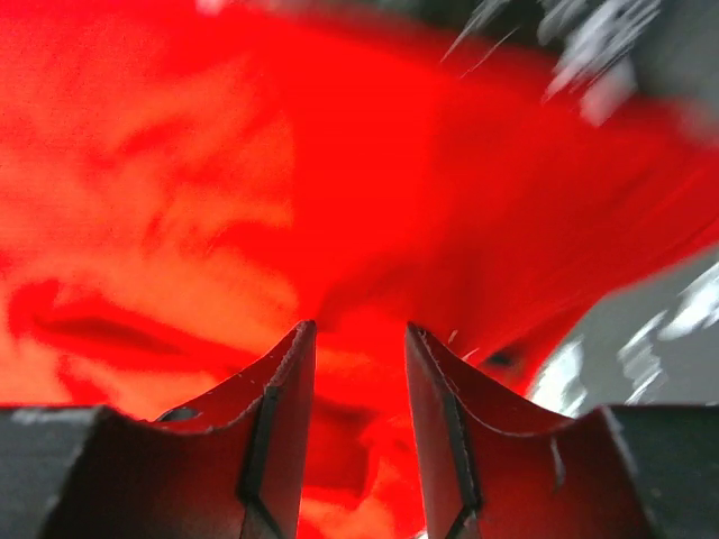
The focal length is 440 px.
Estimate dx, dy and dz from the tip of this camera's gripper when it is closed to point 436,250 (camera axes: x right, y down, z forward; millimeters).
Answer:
(24, -27, -13)

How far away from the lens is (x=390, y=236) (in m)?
0.138

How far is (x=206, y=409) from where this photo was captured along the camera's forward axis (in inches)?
3.03

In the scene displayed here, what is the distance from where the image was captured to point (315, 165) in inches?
5.21

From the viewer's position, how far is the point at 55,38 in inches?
4.89

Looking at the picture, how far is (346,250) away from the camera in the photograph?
144mm

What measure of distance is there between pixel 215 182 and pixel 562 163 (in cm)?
10.3

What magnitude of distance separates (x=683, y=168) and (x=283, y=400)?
0.361 ft

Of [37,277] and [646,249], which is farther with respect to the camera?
[37,277]

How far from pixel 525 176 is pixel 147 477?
0.360ft

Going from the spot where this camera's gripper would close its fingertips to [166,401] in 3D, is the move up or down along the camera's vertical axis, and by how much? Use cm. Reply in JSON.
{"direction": "down", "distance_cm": 3.7}

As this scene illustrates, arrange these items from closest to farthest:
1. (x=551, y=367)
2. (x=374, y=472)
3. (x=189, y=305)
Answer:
(x=551, y=367) < (x=189, y=305) < (x=374, y=472)

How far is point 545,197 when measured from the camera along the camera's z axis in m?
0.120

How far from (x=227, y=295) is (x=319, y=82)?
8.6 cm

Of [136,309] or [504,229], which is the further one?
[136,309]

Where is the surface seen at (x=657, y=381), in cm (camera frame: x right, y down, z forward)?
(9.8, 3.6, 14.4)

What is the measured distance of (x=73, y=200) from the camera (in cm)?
15.7

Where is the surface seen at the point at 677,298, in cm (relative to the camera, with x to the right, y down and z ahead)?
(9.1, 0.7, 12.6)

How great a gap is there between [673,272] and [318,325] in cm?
11.2

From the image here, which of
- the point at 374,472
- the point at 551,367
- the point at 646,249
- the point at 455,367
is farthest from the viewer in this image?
the point at 374,472

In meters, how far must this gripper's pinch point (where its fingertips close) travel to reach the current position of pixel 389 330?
0.013

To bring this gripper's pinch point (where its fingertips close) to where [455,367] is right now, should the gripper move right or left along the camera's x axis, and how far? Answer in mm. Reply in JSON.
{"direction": "right", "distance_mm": 23}

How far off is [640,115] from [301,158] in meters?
0.089

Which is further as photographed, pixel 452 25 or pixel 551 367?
pixel 551 367

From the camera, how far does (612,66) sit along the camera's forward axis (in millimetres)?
99

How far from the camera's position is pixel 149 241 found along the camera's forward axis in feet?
0.527

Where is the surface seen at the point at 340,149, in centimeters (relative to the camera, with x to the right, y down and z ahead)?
(-0.7, -3.6, 12.8)
